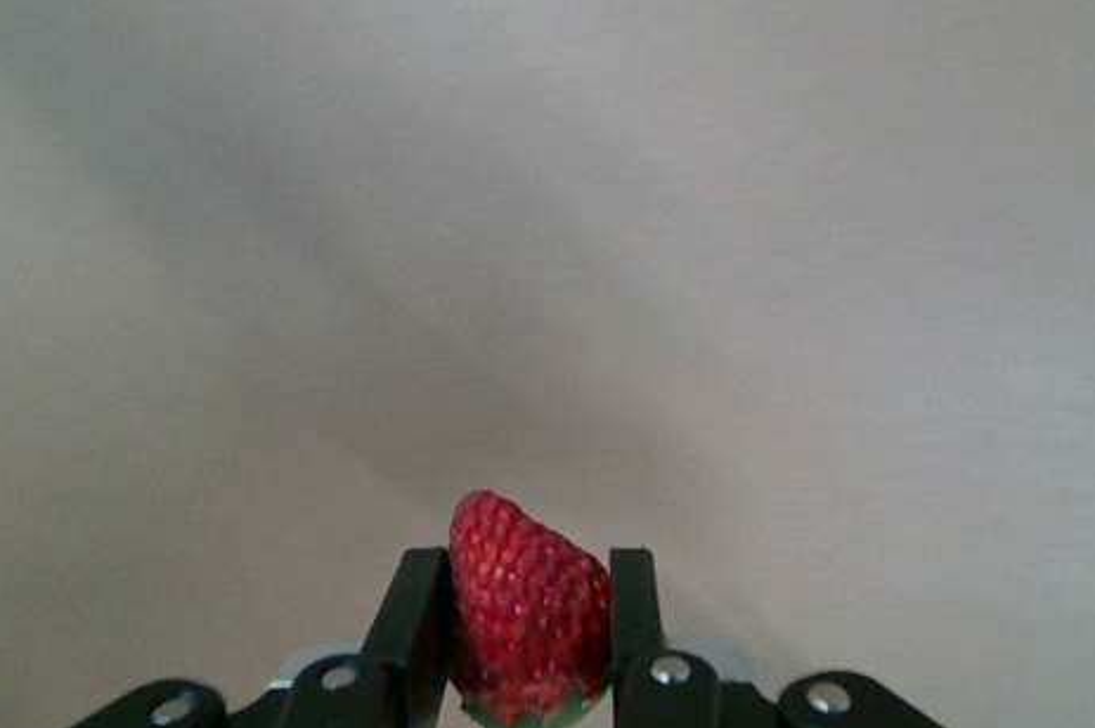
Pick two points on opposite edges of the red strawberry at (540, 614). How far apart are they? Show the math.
Actual size ≈ 2.4 cm
Edges: (457, 614), (608, 614)
Size in the image = 608 - 457 = 151 px
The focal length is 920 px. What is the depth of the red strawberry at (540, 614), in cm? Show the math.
Distance = focal length · actual size / size in the image = 920 · 2.4 / 151 = 14.6 cm
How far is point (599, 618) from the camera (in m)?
0.140
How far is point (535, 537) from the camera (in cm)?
15.0
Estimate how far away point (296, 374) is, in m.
0.224
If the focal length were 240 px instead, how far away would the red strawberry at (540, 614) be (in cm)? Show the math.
Distance = focal length · actual size / size in the image = 240 · 2.4 / 151 = 3.8 cm
